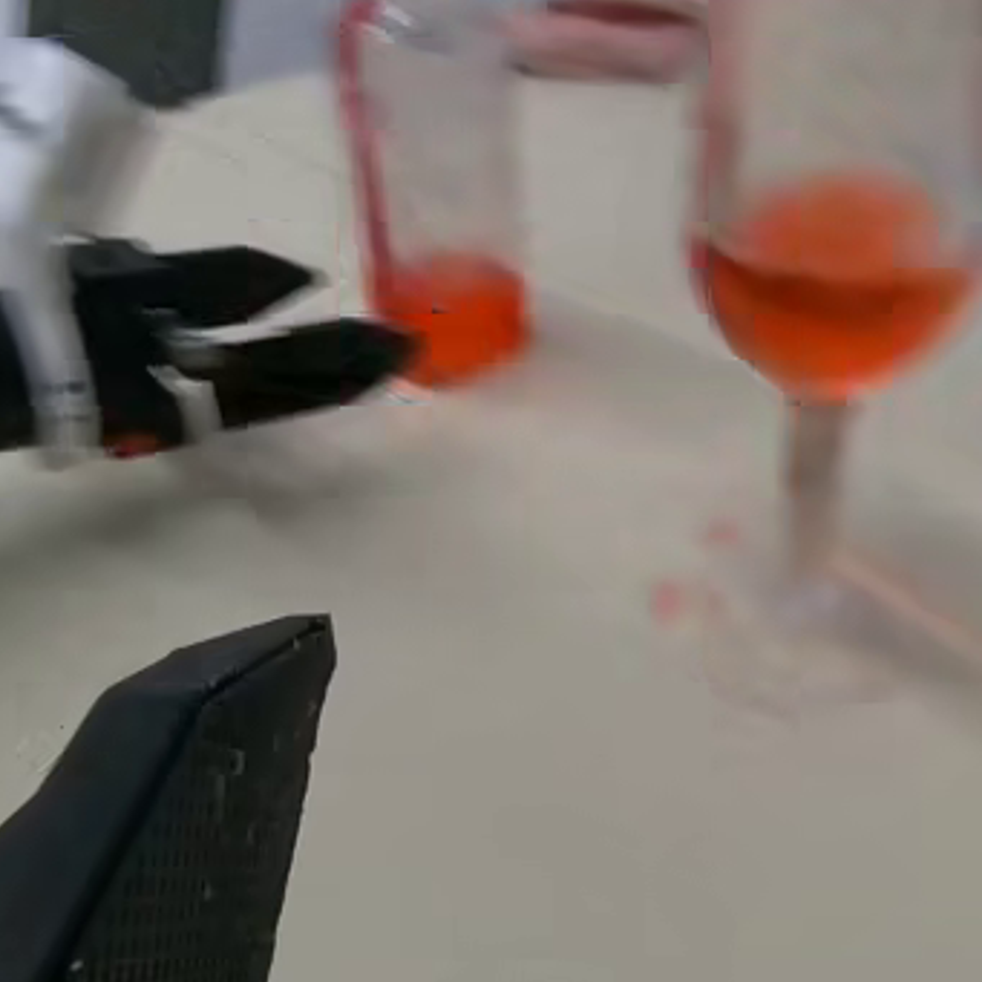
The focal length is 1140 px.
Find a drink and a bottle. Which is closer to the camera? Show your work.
Drink: pixel (830, 283), depth ≈ 23.7 cm
Bottle: pixel (427, 84), depth ≈ 37.2 cm
Depths: 23.7 < 37.2
Answer: drink
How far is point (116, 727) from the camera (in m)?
0.07
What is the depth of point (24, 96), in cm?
31.0
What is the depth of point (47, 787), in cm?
6.9
